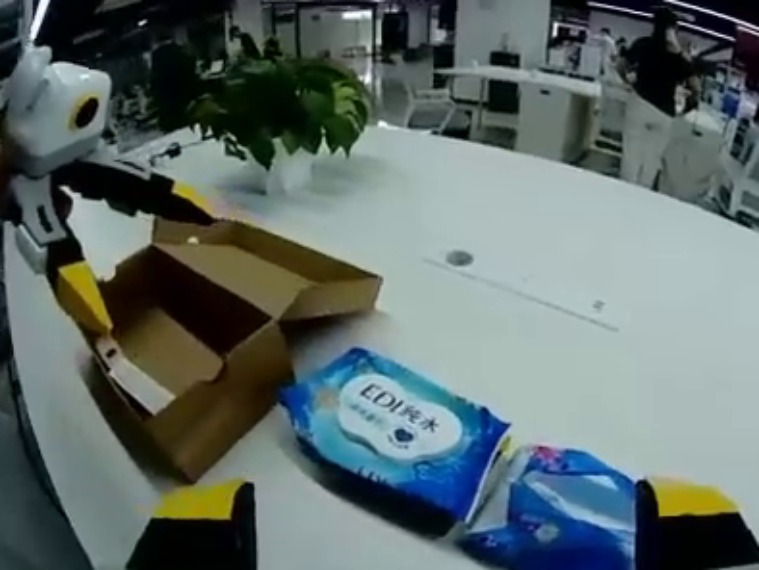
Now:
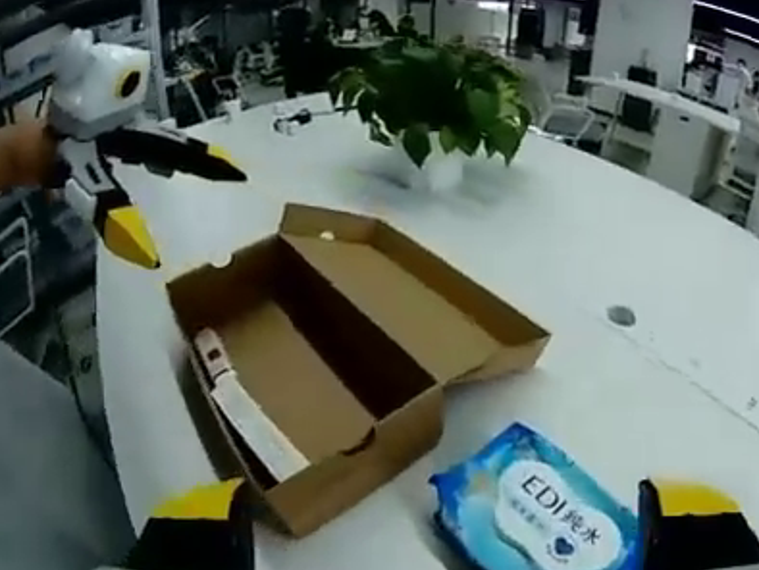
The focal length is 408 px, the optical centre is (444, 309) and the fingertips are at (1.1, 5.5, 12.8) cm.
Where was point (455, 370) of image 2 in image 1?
[283, 307]
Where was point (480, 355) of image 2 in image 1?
[297, 291]
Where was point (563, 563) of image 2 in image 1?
[404, 448]
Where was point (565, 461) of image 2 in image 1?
[400, 370]
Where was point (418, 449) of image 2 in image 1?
[275, 385]
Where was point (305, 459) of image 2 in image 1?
[172, 395]
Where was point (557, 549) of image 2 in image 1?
[398, 438]
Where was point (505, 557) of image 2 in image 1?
[353, 452]
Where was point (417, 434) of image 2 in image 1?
[268, 370]
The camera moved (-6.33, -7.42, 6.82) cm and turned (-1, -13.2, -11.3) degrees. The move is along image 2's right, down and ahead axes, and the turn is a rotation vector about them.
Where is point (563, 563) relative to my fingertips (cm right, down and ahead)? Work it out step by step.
Same point in image 1: (404, 448)
Lens distortion: too large to triangulate
Depth ≈ 23.1 cm
Right of the camera ≈ 8.1 cm
Down from the camera ≈ 17.4 cm
Offset = (right, down, depth) - fingertips = (8.1, 17.4, 23.1) - (1.1, 5.5, 12.8) = (7.0, 11.9, 10.3) cm
Between the fingers? no
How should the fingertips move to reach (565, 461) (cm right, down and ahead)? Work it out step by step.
Same point in image 1: (400, 370)
Lens distortion: too large to triangulate
Depth ≈ 30.4 cm
Right of the camera ≈ 9.8 cm
Down from the camera ≈ 12.3 cm
Offset = (right, down, depth) - fingertips = (9.8, 12.3, 30.4) - (1.1, 5.5, 12.8) = (8.7, 6.8, 17.6) cm
Between the fingers? no
